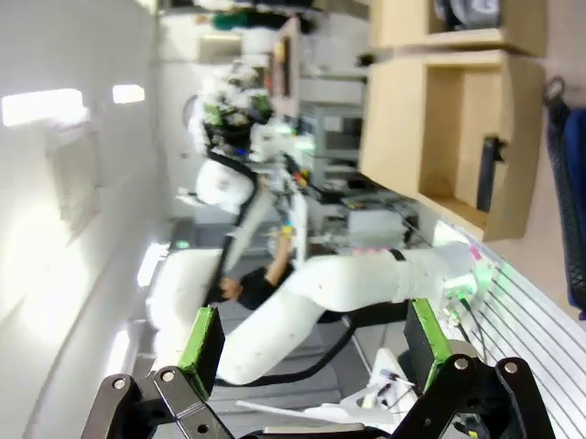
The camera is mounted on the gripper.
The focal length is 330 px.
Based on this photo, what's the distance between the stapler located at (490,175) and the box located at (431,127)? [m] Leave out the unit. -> 0.15
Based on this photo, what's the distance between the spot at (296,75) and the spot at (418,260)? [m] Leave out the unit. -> 1.42
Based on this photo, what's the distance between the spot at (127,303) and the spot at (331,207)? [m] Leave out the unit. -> 2.46
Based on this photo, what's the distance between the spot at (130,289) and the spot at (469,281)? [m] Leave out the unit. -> 3.55
